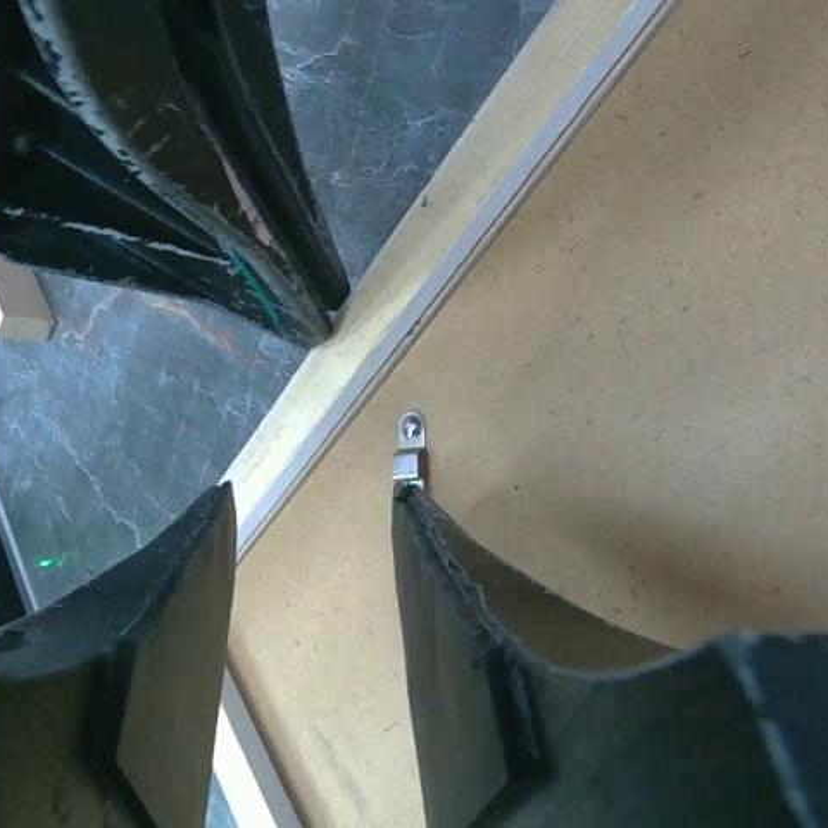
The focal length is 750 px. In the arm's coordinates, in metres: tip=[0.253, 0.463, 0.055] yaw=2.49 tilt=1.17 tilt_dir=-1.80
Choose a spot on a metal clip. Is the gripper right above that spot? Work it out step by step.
Metal clip: at (407, 466)
Spot straight below the gripper: (412, 500)
Error right in the picture ~ 0.001 m
Error up in the picture ~ 0.008 m
Picture right, in the arm's axes = (cos(yaw), sin(yaw)) = (cos(2.49), sin(2.49)) = (-0.795, 0.606)
Picture up, in the arm's axes = (-sin(yaw), cos(yaw)) = (-0.606, -0.795)
Move = error right * picture right + error up * picture up = 0.001 * (-0.795, 0.606) + 0.008 * (-0.606, -0.795) = (-0.006, -0.006) m
Goal = tip + move = (0.253, 0.463) + (-0.006, -0.006) = (0.247, 0.457) m
Distance to move = sqrt((-0.006)**2 + (-0.006)**2) = 0.008 m
Lined up (within 0.02 m)? 0.008 < 0.02, so yes
